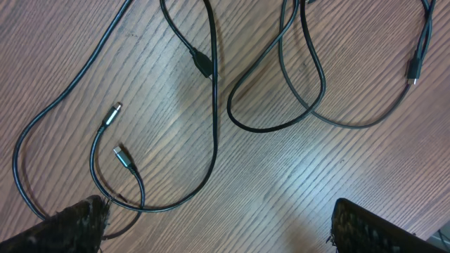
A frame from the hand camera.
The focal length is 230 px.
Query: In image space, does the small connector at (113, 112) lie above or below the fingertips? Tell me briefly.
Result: In the picture, the small connector at (113, 112) is above the fingertips.
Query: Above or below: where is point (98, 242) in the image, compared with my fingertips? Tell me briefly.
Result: Point (98, 242) appears below the fingertips in the image.
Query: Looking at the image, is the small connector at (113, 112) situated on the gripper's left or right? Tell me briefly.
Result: Left.
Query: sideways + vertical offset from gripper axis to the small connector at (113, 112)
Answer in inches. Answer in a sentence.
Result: Shift 5 inches left and 1 inch down.
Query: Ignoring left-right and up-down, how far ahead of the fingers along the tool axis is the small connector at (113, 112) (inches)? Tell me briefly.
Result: Roughly 7 inches.
